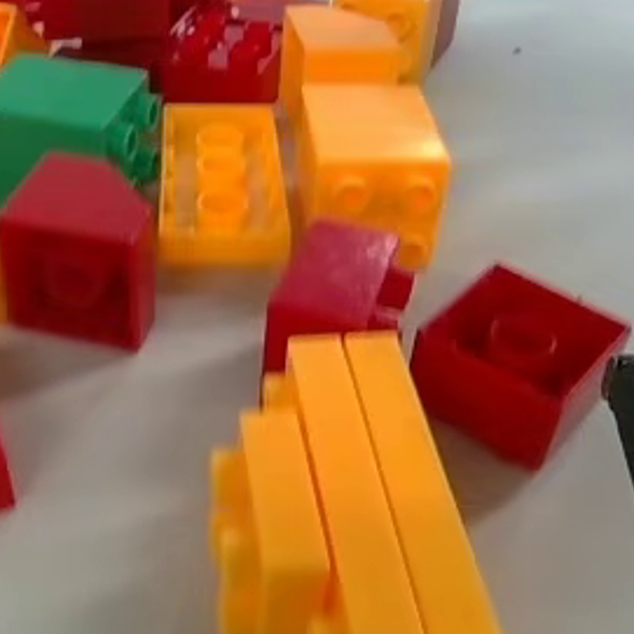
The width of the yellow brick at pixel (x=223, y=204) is 3.2 cm.
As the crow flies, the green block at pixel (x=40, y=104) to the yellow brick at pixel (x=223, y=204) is 5.1 cm.
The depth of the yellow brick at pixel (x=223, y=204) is 23.3 cm.
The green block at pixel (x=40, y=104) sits 22.7 cm from the camera.
